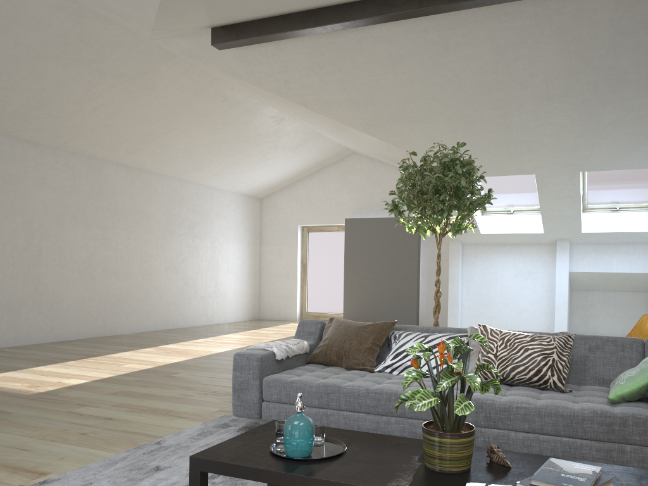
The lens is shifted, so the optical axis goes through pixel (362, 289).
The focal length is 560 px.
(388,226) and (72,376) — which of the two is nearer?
(72,376)

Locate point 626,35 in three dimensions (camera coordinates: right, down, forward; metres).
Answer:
(2.51, -2.41, 5.33)

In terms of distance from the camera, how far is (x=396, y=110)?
6.94 m

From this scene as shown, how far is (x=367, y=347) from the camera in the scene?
12.1ft

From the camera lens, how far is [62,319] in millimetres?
8185

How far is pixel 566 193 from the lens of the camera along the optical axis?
8.12 metres

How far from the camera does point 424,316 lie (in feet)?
37.7

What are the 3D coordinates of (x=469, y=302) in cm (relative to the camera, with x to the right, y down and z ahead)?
(196, 23, 1027)

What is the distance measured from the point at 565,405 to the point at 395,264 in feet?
28.6

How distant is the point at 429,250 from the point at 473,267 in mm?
1402

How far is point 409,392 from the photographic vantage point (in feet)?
6.75

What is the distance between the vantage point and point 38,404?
14.0ft

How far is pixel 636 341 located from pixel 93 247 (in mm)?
7907

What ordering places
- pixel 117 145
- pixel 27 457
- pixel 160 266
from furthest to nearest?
pixel 160 266, pixel 117 145, pixel 27 457

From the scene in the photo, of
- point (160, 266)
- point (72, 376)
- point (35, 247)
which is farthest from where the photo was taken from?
point (160, 266)

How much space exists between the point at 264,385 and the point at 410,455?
4.64 feet

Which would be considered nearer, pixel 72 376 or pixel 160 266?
pixel 72 376

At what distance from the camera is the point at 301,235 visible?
12.7 meters

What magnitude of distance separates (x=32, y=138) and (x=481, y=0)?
6130 mm

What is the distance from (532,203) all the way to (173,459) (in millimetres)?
7696

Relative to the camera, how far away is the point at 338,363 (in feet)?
12.3

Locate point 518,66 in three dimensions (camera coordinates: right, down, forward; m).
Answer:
(1.64, -2.35, 5.93)
